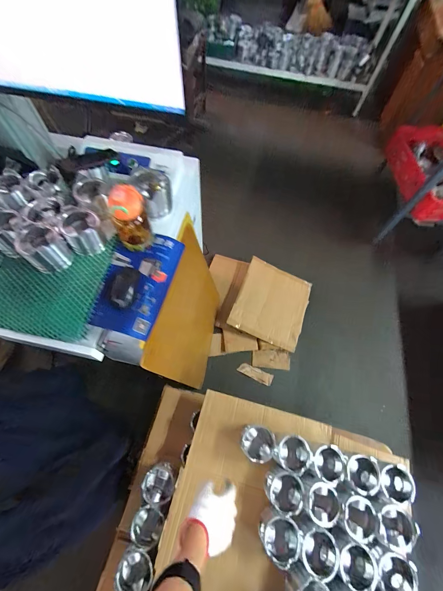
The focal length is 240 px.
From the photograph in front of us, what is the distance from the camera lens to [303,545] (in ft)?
2.011

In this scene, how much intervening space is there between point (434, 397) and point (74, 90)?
236.3cm

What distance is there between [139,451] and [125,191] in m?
1.000

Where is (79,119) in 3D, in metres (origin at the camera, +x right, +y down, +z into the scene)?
(-0.630, -0.777, 1.073)

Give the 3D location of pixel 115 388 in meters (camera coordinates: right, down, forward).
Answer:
(-0.490, 0.428, 1.118)

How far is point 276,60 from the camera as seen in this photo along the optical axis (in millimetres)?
2115

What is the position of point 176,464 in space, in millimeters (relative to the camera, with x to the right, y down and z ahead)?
(-152, 571, 820)

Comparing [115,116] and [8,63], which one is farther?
[115,116]

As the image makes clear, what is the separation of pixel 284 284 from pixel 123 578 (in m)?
1.337

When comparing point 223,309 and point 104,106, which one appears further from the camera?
point 223,309

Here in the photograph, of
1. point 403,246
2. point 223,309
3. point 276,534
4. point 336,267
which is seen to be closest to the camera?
point 276,534

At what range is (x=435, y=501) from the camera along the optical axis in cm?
144.8

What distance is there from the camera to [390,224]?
1640mm

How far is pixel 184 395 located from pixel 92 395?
452 millimetres

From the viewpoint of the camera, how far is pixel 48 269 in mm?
603

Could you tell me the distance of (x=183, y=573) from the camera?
1.061 ft

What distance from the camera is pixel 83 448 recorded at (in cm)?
58.5

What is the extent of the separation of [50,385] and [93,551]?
1.967 ft

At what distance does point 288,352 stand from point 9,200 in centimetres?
129.8

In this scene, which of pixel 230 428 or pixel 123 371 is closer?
pixel 230 428

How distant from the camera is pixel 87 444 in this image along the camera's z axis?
60.3 cm

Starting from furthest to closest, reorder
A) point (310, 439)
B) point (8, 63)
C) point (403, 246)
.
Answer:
point (403, 246), point (310, 439), point (8, 63)

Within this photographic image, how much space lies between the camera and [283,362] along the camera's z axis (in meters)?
1.323
